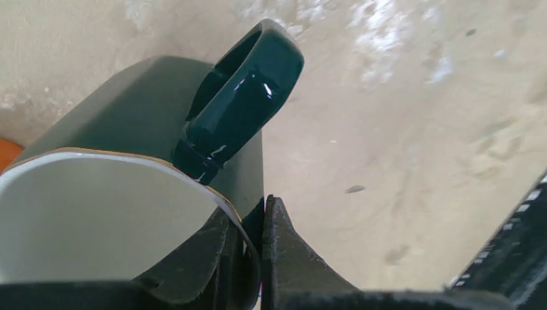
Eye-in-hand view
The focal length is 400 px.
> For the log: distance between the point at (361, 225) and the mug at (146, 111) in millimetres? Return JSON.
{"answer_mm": 247}
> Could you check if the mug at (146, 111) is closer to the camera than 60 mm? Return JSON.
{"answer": false}
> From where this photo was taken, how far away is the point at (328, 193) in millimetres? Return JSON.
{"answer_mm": 319}
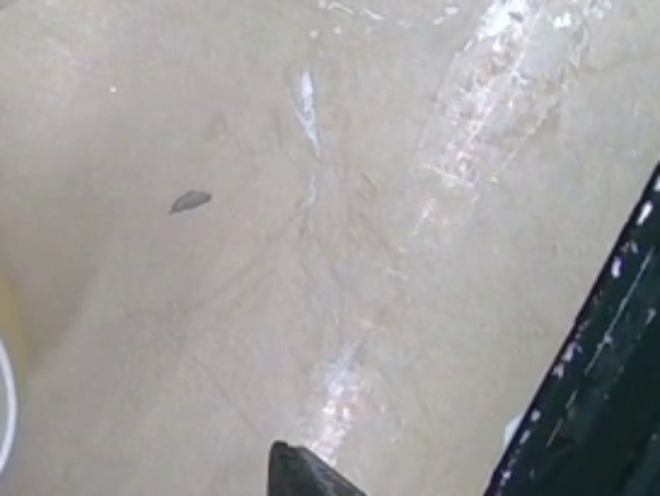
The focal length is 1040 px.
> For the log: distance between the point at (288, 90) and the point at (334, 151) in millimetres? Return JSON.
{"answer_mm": 26}
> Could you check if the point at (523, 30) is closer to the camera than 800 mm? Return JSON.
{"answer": true}
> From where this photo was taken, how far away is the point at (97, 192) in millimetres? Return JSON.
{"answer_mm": 347}
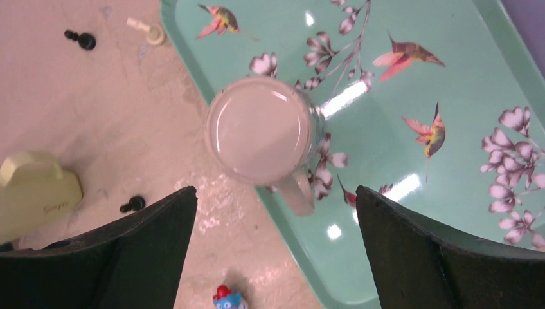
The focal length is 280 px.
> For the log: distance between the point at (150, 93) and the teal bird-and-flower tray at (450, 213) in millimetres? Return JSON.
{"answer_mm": 378}
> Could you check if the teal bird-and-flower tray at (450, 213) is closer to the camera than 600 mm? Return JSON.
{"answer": true}
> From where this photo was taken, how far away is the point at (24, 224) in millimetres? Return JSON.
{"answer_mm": 294}
